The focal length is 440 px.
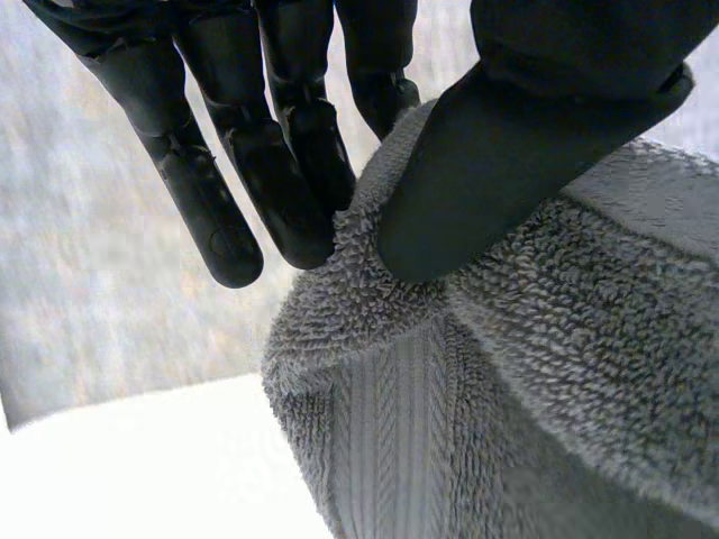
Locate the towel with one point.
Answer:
(507,370)

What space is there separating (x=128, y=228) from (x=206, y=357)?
20.9 cm

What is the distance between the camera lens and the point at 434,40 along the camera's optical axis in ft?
2.179

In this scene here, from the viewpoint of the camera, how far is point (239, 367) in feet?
2.125

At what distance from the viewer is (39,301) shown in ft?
1.913

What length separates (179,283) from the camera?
61.8 centimetres

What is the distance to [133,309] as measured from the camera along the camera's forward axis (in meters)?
0.609

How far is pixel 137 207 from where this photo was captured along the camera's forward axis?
59.7 cm

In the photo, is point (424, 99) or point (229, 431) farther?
point (424, 99)

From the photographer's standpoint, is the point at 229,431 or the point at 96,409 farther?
the point at 96,409

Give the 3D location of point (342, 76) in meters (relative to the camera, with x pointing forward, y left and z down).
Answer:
(0.641, 0.027, -0.287)

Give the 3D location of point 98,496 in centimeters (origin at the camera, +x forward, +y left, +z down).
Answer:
(38.8, 23.3, 19.9)

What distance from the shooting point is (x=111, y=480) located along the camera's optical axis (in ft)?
1.350

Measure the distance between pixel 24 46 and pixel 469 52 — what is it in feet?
1.996

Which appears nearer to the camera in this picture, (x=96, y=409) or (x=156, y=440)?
(x=156, y=440)

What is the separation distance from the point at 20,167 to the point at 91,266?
0.150 metres

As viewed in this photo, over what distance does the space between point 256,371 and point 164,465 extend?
234 millimetres

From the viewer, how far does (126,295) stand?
0.605 metres
